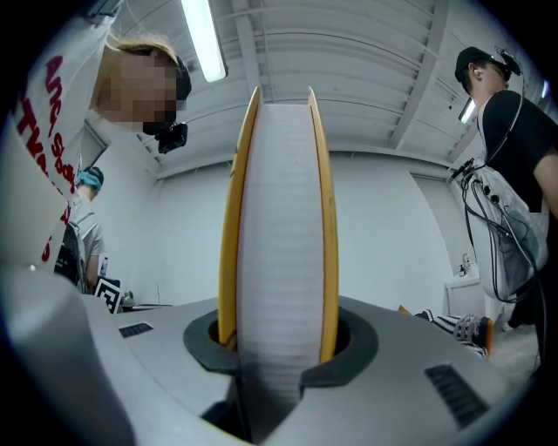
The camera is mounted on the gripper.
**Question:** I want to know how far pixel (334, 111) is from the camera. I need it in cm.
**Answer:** 121.5 cm.

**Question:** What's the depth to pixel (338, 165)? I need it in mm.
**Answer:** 1554 mm.

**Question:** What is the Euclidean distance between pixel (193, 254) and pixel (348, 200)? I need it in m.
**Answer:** 1.732 m.

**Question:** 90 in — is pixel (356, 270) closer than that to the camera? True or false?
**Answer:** True.

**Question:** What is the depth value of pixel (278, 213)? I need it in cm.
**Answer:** 6.9 cm.

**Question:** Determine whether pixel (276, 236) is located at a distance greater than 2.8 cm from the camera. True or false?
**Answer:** True.

